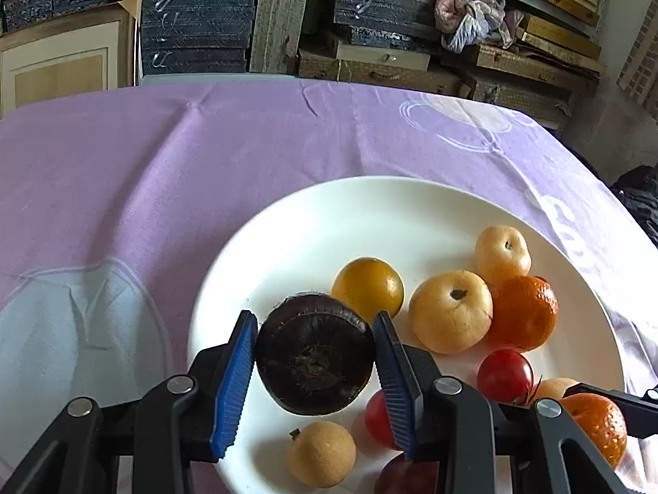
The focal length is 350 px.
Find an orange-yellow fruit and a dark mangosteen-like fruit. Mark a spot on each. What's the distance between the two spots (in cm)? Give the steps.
Orange-yellow fruit: pixel (368, 286), depth: about 17.1 cm
Dark mangosteen-like fruit: pixel (315, 347), depth: about 10.5 cm
Offset across the image: about 2.8 cm
Depth offset = 17.1 - 10.5 = 6.6 cm
Total distance = sqrt(offset across the image^2 + depth offset^2) = sqrt(2.8^2 + 6.6^2) = 7.2 cm
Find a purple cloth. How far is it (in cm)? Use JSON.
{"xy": [102, 205], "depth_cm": 24.7}
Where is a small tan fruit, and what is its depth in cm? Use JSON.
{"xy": [321, 454], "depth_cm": 11.5}
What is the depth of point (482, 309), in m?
0.163
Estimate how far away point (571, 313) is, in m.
0.192
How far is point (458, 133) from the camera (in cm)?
43.0
